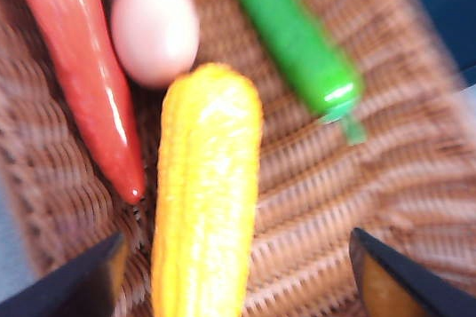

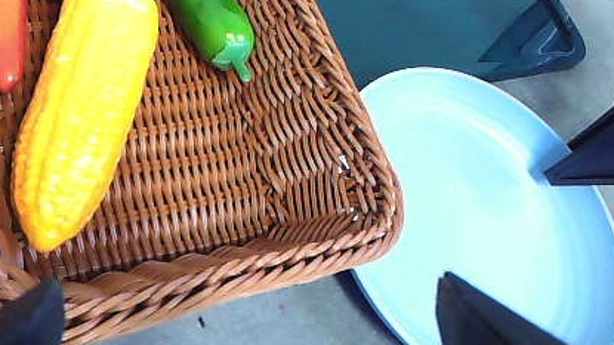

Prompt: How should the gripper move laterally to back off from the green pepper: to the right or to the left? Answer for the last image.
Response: Right

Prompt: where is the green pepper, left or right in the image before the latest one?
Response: Right

